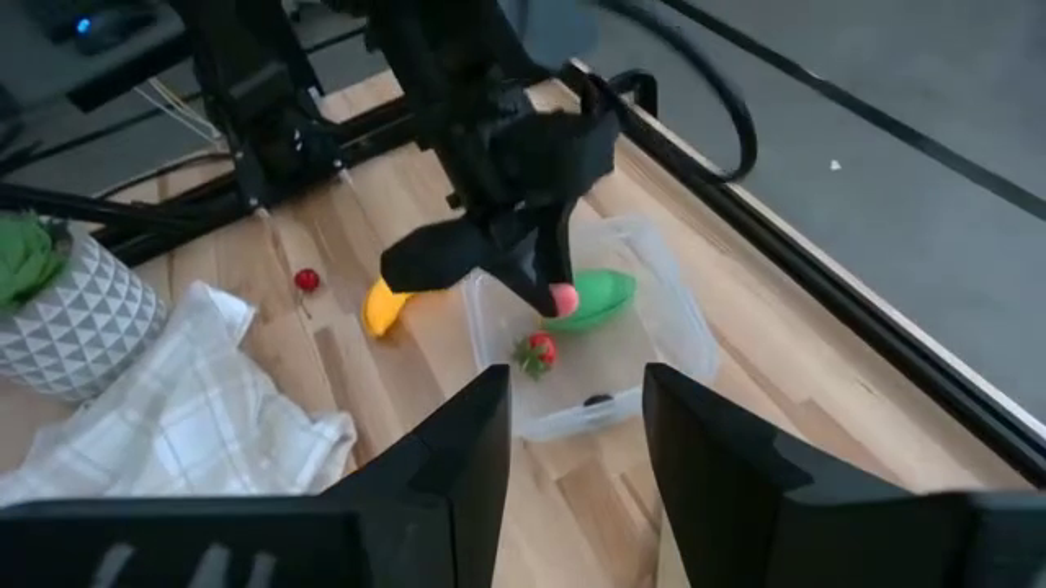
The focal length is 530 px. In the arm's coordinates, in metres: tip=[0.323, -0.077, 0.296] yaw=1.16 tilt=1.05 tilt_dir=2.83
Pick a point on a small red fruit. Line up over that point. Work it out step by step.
Small red fruit: pixel (536, 350)
Spot straight below the gripper: below the image
Offset right in the image: about -0.052 m
Offset up in the image: about 0.182 m
Image right, in the arm's axes = (cos(yaw), sin(yaw)) = (cos(1.16), sin(1.16)) = (0.399, 0.917)
Image up, in the arm's axes = (-sin(yaw), cos(yaw)) = (-0.917, 0.399)
Move = offset right * image right + offset up * image up = -0.052 * (0.399, 0.917) + 0.182 * (-0.917, 0.399) = (-0.188, 0.025) m
Target = tip + move = (0.323, -0.077) + (-0.188, 0.025) = (0.135, -0.052) m
Length of the move = sqrt((-0.188)^2 + 0.025^2) = 0.190 m
Lined up before the move (within 0.02 m)? 0.190 >= 0.02, so no
